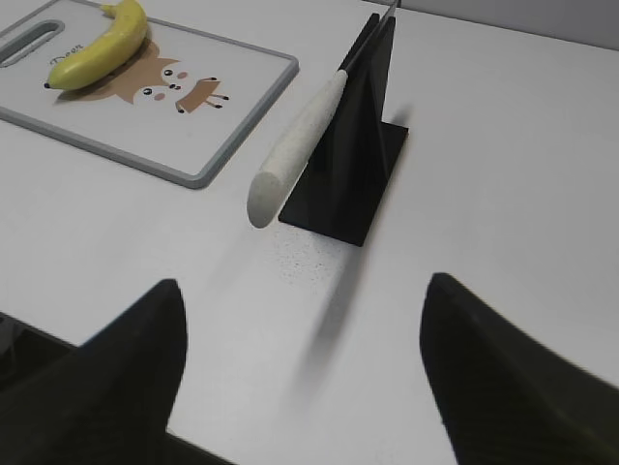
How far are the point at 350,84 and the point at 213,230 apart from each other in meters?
0.172

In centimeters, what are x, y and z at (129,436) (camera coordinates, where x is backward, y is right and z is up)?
(-8.7, -3.3, -4.0)

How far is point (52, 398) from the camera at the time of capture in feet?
0.234

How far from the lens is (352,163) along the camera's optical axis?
1.303ft

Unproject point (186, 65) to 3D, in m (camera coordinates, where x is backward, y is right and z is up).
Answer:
(-0.553, -0.145, 0.173)

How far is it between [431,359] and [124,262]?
33.0 centimetres

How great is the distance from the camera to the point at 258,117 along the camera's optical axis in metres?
0.501

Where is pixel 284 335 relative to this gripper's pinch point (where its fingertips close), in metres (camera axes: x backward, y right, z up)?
(-0.228, -0.018, -0.064)

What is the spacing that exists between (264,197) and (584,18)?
0.531 metres

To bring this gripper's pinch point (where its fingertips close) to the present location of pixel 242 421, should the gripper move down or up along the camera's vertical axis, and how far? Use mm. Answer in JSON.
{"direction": "down", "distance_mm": 110}

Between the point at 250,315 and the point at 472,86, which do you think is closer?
the point at 250,315

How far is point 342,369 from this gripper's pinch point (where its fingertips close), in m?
0.229

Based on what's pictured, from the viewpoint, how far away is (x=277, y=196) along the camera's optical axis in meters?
0.249

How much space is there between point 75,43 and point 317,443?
0.540m

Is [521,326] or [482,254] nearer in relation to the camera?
[521,326]

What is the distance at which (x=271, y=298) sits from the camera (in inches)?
14.50

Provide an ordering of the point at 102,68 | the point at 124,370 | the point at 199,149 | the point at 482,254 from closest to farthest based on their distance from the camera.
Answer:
the point at 124,370 < the point at 482,254 < the point at 199,149 < the point at 102,68

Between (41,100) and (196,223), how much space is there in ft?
0.827

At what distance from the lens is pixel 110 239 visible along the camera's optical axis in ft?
1.328

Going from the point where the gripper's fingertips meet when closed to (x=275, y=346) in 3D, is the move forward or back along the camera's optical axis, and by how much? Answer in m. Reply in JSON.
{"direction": "forward", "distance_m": 0.223}

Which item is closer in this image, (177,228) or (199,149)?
(177,228)

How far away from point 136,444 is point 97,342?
2.1cm

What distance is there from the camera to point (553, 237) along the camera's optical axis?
402mm

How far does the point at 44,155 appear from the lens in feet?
1.540

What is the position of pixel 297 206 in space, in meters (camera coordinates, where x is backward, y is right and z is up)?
(-0.421, -0.012, 0.007)

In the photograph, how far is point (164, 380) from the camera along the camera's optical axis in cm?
10.5

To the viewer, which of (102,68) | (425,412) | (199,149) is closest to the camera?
(425,412)
